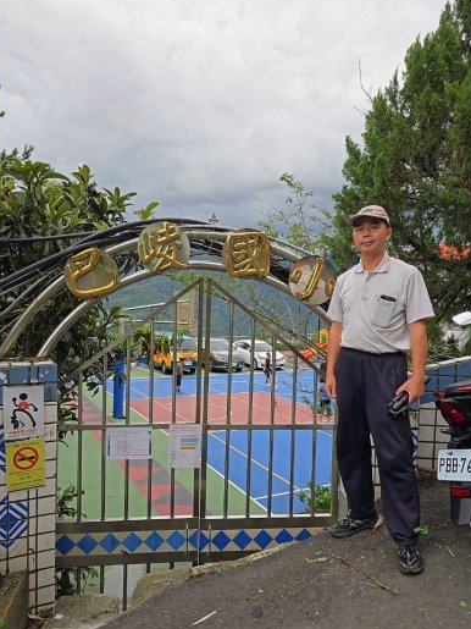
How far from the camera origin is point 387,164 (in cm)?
616

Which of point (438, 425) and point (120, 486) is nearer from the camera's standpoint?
point (438, 425)

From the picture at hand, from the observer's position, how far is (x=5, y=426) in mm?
3458

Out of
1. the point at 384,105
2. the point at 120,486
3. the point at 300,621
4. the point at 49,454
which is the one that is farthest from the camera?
the point at 120,486

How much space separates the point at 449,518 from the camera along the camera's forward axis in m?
3.58

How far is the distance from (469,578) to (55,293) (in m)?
3.06

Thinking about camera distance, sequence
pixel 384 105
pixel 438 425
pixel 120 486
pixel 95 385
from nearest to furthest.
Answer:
pixel 438 425 → pixel 95 385 → pixel 384 105 → pixel 120 486

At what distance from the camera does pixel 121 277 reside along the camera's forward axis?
153 inches

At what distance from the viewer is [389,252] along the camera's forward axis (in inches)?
258

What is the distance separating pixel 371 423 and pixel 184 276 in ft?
17.0

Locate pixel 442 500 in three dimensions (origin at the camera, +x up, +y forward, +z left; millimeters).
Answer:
(-1352, 3932, -1506)

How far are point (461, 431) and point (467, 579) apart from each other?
778 mm

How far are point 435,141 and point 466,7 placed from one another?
6.24ft

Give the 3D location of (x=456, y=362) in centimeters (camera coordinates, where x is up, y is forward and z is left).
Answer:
(-37, 421, -172)

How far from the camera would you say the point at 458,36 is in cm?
641

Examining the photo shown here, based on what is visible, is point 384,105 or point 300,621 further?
point 384,105

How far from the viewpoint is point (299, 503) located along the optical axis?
9.16 meters

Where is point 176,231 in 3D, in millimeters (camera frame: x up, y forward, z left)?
(569, 3679, 407)

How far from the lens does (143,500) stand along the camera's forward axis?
8684 mm

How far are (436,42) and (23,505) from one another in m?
6.38

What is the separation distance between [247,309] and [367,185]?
128 inches

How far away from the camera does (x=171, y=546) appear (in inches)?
163

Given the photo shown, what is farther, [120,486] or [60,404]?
[120,486]
